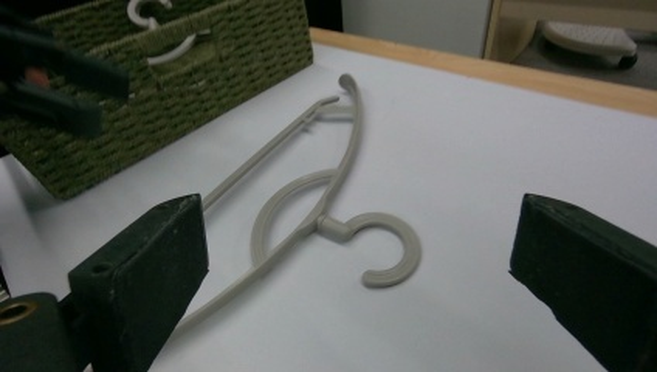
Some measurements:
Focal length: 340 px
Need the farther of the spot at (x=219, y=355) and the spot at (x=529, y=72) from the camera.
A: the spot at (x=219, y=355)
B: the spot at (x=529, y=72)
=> B
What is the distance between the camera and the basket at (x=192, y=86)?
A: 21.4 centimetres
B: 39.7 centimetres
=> B
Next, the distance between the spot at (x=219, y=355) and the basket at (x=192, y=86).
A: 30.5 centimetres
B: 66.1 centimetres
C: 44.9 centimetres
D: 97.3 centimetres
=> A
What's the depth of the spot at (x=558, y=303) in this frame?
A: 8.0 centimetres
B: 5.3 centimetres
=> A
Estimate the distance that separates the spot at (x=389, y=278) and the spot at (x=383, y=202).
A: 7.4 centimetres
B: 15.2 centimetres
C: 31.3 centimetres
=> A
